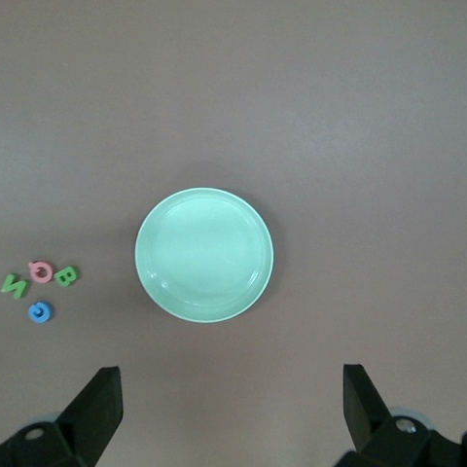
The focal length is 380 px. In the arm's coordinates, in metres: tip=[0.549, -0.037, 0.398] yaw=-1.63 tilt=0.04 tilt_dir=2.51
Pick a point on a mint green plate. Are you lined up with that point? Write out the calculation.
Mint green plate: pixel (203, 243)
Where the gripper would land: (252, 236)
Gap right in the picture ≈ -0.073 m
Gap up in the picture ≈ -0.010 m
Picture right, in the arm's axes = (cos(yaw), sin(yaw)) = (cos(-1.63), sin(-1.63)) = (-0.059, -0.998)
Picture up, in the arm's axes = (-sin(yaw), cos(yaw)) = (0.998, -0.059)
Move = gap right × picture right + gap up × picture up = -0.073 × (-0.059, -0.998) + (-0.010) × (0.998, -0.059) = (-0.006, 0.073) m
New position = tip + move = (0.549, -0.037) + (-0.006, 0.073) = (0.543, 0.036) m
Length of the move = √((-0.006)² + 0.073²) = 0.073 m
Lined up (within 0.02 m)? 0.073 ≥ 0.02, so no
